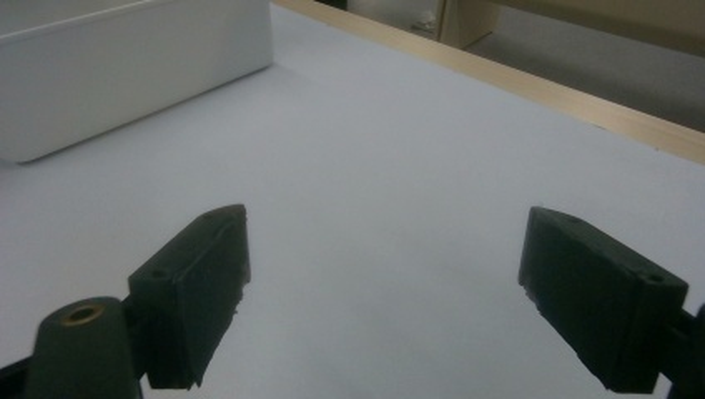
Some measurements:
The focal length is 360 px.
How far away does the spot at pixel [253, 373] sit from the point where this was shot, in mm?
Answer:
181
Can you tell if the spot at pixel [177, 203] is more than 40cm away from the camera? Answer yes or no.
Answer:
No.
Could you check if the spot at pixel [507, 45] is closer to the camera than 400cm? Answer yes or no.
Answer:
Yes.
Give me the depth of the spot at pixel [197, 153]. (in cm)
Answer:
30
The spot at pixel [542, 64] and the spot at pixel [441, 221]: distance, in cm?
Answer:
195
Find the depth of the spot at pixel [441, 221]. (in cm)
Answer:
25
